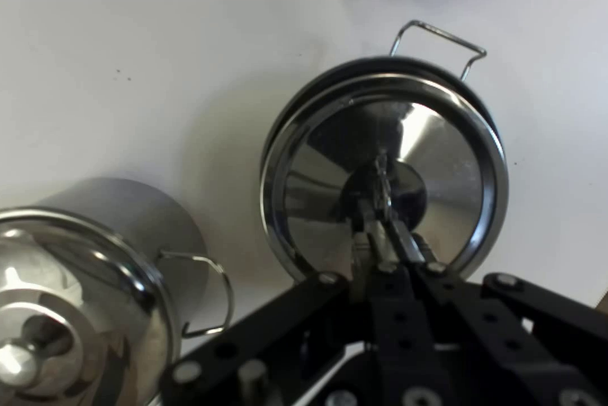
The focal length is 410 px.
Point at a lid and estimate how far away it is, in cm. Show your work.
Pixel: (384, 107)
Opposite edges: (262, 169), (505, 165)
Span in pixels = √((505 - 262)² + (169 - 165)²) = 243 px
Physical span ≈ 10.2 cm
Depth = focal length × physical span / span in pixels = 410 × 10.2 / 243 = 17.2 cm
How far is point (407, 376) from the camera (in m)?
0.078
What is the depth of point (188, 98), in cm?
19.7
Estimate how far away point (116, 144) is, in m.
0.204
